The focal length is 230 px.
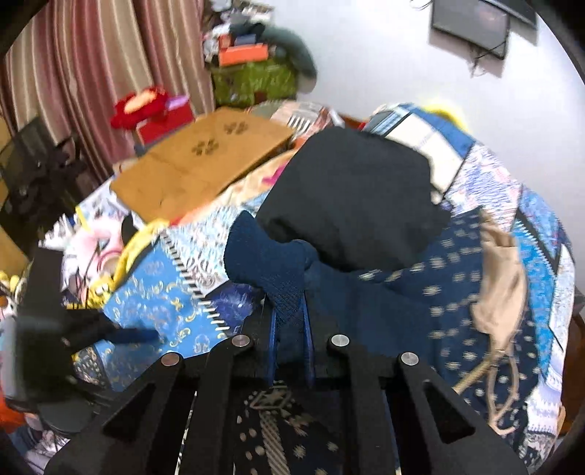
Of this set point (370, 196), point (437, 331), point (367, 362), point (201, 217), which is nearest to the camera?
point (367, 362)

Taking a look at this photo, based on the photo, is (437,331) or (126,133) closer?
(437,331)

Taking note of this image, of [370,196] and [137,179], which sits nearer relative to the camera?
[370,196]

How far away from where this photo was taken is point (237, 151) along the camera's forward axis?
556mm

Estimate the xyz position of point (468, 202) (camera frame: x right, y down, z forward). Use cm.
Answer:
(37.3, -7.9, 34.5)

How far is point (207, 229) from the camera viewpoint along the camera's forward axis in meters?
0.279

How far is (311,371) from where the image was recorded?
0.210 feet

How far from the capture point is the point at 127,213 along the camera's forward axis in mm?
461

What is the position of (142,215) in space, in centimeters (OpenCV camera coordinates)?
(-30.6, -5.6, 41.2)

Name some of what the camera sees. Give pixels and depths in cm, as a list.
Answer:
- black cloth (358, 197): 23.0 cm

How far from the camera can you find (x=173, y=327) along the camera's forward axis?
0.618 ft

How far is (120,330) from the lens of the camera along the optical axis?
0.148 metres

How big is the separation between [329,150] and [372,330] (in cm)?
24.0

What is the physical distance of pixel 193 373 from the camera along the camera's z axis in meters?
0.061

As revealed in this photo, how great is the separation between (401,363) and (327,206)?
184mm

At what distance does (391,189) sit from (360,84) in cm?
124.4

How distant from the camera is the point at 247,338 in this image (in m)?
0.075

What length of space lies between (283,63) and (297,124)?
749mm
